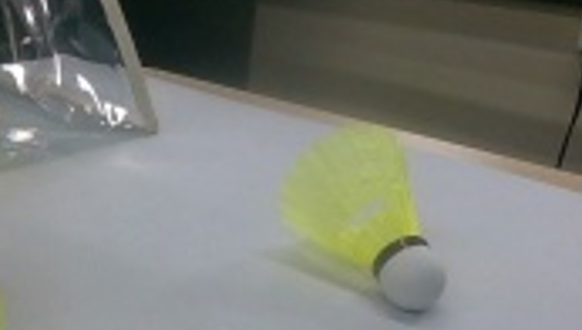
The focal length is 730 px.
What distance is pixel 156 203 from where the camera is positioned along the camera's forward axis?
0.39 m

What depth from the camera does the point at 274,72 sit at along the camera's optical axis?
176.7 centimetres

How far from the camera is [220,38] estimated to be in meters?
1.27

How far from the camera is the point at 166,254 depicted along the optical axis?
334 millimetres

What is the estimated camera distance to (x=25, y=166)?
42.9 cm

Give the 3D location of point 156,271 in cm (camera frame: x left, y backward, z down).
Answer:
(5.9, -31.6, 4.7)

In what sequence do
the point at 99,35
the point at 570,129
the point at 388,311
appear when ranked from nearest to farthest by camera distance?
the point at 388,311 < the point at 99,35 < the point at 570,129

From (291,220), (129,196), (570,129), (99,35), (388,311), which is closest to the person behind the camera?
(388,311)

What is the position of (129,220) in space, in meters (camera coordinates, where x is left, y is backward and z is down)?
(0.082, -0.367, 0.028)

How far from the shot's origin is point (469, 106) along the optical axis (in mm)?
1500

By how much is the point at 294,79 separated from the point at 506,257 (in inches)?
55.31

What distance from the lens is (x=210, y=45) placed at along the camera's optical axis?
4.149ft

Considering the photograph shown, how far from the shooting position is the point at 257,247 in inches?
13.62

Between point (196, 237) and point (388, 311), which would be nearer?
point (388, 311)

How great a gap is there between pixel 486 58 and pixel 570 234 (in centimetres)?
112.1

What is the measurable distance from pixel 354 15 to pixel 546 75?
42.6 cm

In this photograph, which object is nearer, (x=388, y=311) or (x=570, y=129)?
(x=388, y=311)

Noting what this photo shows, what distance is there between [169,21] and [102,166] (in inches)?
32.81

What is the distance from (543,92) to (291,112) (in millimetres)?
913

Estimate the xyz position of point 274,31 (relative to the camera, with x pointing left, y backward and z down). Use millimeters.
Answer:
(41, -1748, -306)

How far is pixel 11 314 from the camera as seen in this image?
0.27m

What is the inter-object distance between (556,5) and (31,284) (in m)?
1.26

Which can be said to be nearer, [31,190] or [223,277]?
[223,277]
